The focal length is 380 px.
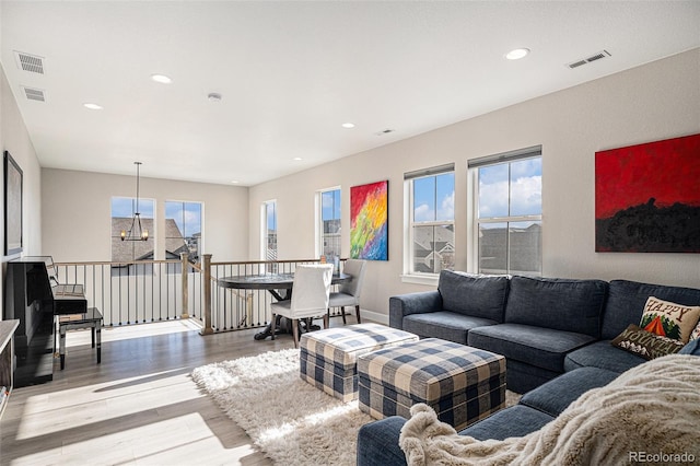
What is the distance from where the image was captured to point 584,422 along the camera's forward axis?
73 cm

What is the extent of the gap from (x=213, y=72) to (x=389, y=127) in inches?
88.6

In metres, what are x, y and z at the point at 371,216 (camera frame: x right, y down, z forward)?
(0.32, -0.26, 5.70)

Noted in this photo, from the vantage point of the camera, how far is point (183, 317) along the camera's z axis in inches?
231

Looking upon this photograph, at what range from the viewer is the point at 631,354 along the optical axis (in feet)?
7.88

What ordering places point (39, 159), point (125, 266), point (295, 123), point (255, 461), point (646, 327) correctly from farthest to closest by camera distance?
point (125, 266), point (39, 159), point (295, 123), point (646, 327), point (255, 461)

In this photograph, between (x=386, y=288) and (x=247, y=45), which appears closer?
(x=247, y=45)

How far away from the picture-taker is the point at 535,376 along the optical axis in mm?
2740

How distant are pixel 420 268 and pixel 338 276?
3.71 ft

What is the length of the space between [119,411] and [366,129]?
3808 millimetres

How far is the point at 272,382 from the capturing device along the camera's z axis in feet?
10.2

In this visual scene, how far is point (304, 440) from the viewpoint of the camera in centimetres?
222

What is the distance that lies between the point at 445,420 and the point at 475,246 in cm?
255

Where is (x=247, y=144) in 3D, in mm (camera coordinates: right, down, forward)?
(-1506, -1297, 5551)

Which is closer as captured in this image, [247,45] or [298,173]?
[247,45]

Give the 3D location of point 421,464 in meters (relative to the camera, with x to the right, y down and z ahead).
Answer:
(0.20, 0.63, 1.03)

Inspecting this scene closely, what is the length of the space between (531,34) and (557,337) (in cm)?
218

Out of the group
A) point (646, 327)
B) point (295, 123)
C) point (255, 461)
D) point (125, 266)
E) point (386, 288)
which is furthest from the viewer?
point (125, 266)

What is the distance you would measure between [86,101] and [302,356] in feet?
10.8

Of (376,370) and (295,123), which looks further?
(295,123)

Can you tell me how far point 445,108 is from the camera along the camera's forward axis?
159 inches

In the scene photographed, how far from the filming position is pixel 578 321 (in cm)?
301

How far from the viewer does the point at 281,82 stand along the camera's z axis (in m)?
3.35
